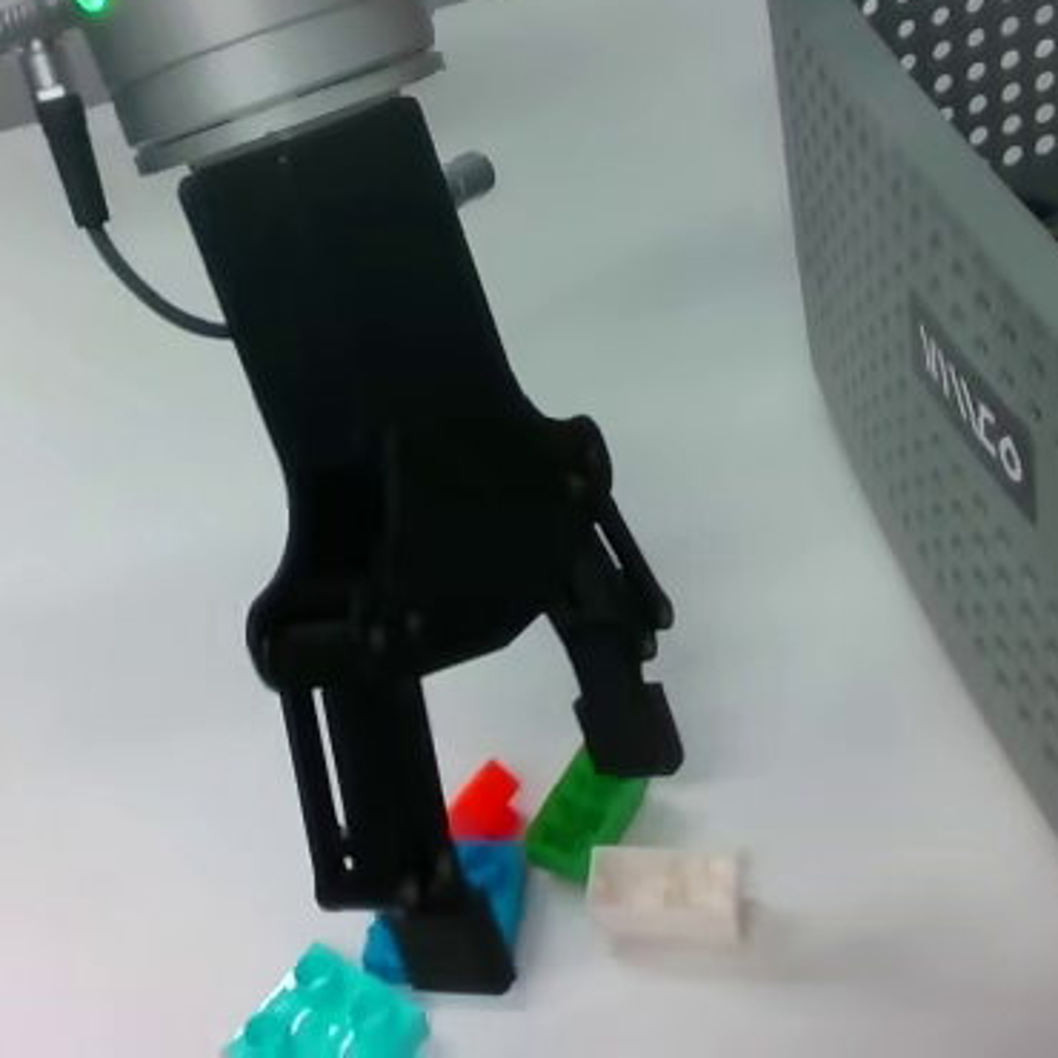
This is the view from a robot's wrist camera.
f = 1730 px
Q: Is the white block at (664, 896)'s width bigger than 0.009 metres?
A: yes
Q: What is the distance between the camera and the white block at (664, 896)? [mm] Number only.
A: 366
